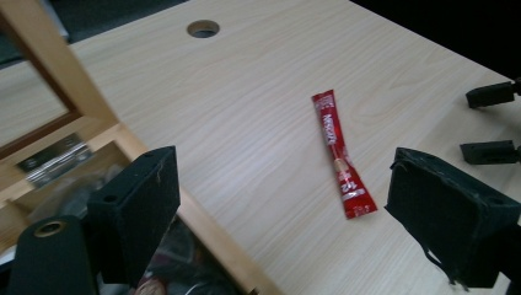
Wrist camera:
From this vantage point, how far off is the metal hinge? [cm] Answer: 17.7
Tell me the width of the metal hinge in the real world. [cm] Answer: 2.0
The red Nescafe stick sachet — depth? [cm] Answer: 24.2
